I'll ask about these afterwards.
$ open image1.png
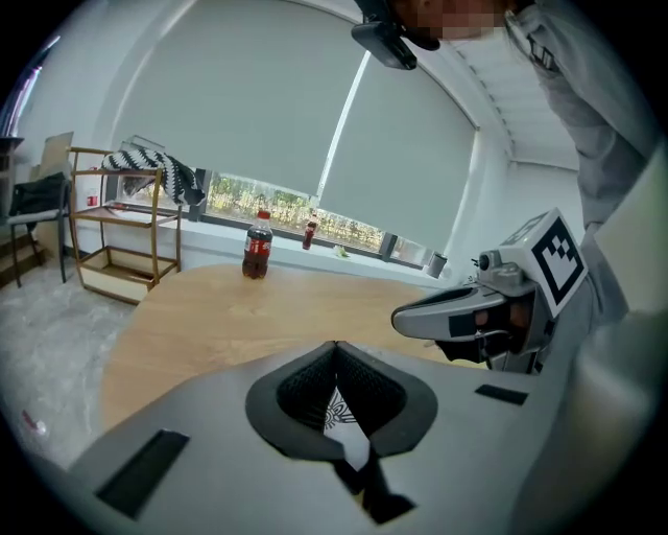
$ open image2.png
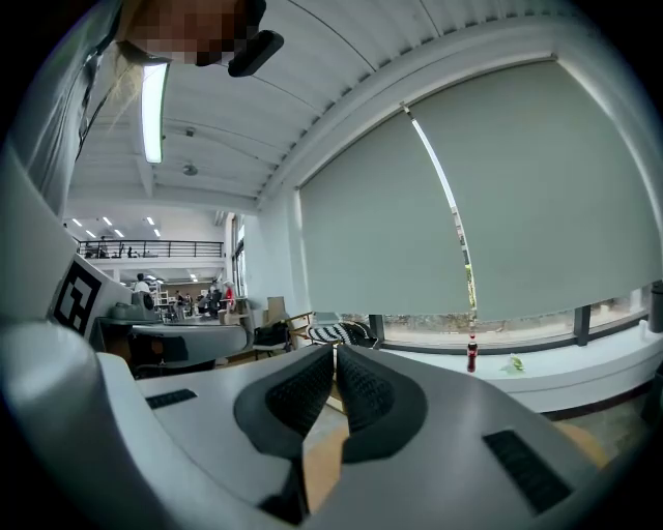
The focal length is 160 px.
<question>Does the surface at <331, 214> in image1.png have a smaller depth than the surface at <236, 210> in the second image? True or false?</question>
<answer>True</answer>
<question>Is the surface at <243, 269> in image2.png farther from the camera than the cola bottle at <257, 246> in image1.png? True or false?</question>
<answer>True</answer>
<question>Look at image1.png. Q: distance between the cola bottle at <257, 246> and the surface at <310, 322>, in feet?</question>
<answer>Around 0.7 ft</answer>
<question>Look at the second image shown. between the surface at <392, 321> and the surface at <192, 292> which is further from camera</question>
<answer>The surface at <192, 292></answer>
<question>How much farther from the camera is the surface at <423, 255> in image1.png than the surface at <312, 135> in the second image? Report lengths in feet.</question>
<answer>1.6 ft</answer>
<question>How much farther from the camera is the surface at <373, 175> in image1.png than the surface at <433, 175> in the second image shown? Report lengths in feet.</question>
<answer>0.7 ft</answer>
